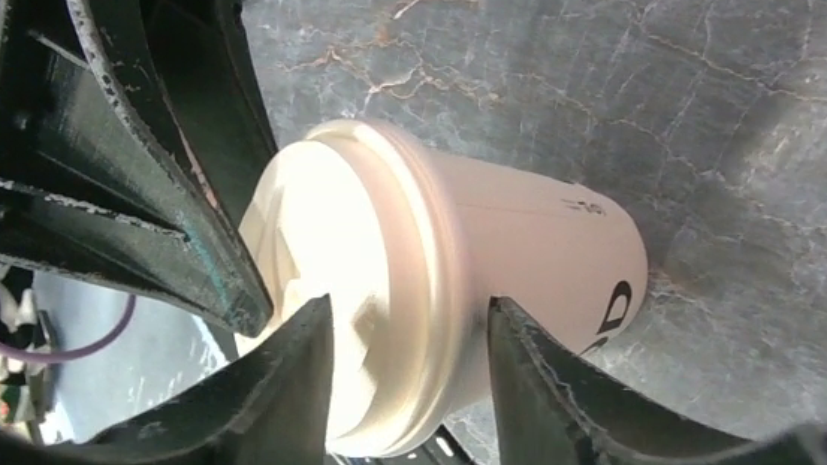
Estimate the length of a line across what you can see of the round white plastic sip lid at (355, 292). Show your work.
Actual span: about 8.2 cm
Edge pixels: (351, 455), (360, 122)
Apparent span = sqrt((360 - 351)^2 + (455 - 122)^2) = 333 px
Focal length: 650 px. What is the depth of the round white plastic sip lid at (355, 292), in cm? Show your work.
Distance = focal length * actual span / apparent span = 650 * 8.2 / 333 = 16.0 cm
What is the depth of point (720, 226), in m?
0.210
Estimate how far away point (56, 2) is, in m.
0.137
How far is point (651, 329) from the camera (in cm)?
22.8
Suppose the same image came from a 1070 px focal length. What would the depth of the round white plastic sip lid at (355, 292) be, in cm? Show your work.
Distance = focal length * actual span / apparent span = 1070 * 8.2 / 333 = 26.3 cm
